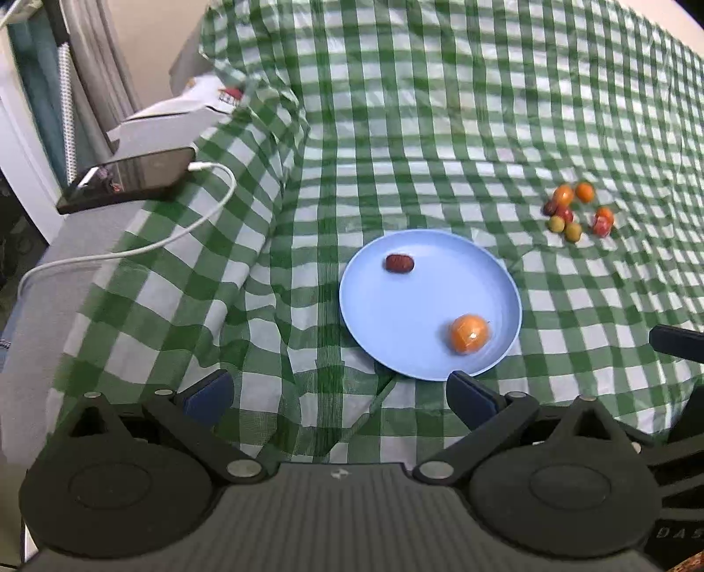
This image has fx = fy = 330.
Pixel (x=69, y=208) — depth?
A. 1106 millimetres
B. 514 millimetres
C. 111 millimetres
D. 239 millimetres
D.
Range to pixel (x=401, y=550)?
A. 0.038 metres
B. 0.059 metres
A.
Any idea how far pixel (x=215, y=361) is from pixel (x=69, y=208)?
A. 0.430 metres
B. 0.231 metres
B.
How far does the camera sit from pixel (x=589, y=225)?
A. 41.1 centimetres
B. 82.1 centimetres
A.
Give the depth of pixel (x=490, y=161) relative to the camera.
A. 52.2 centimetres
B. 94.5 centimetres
A.
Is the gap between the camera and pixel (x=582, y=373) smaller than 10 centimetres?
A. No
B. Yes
A.
